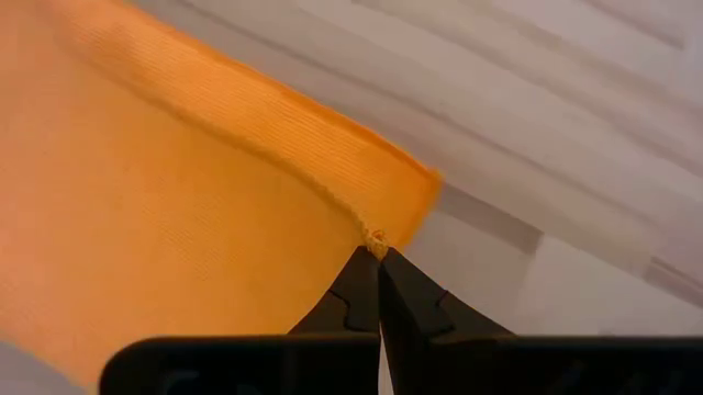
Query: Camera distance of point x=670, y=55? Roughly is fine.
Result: Its depth is about 0.18 metres.
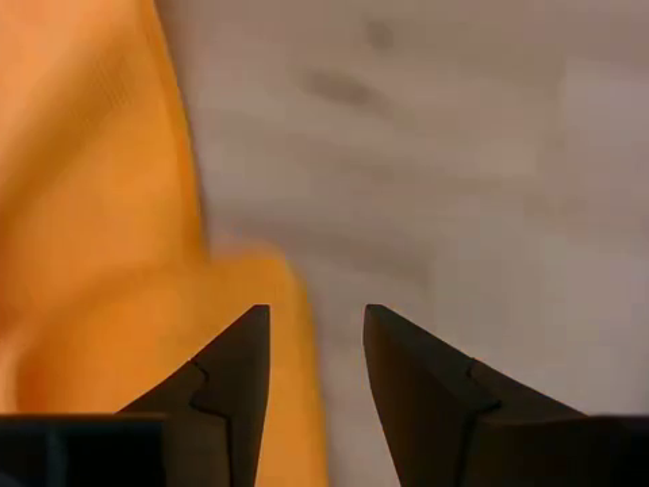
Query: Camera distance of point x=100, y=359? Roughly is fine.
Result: Its depth is about 0.16 metres.
